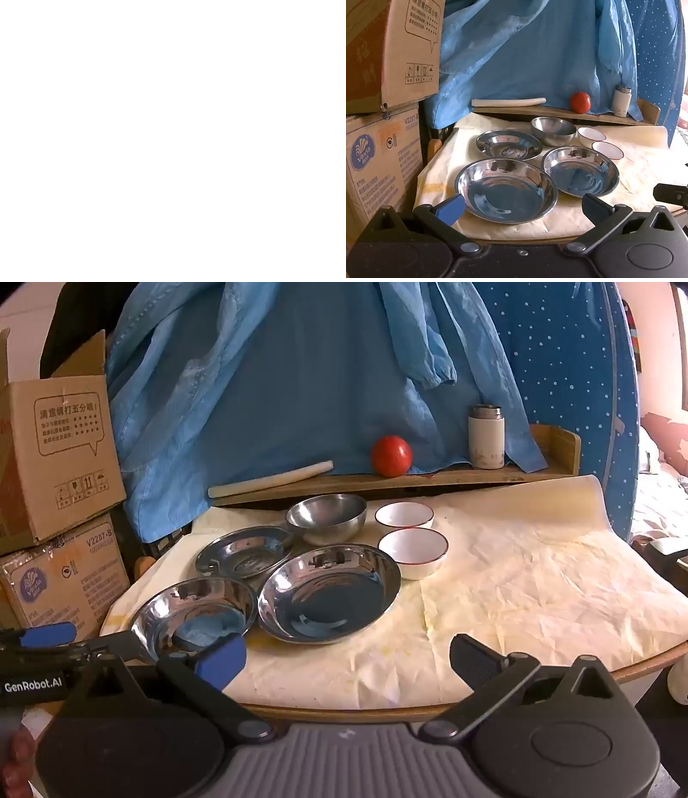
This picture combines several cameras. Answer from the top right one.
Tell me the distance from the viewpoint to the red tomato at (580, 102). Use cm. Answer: 52.9 centimeters
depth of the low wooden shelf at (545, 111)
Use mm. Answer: 537 millimeters
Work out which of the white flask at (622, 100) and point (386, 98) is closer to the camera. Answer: point (386, 98)
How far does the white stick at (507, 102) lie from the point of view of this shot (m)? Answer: 0.529 meters
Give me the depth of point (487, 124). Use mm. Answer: 539 millimeters
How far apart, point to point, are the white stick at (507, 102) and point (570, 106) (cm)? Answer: 20.0 centimeters
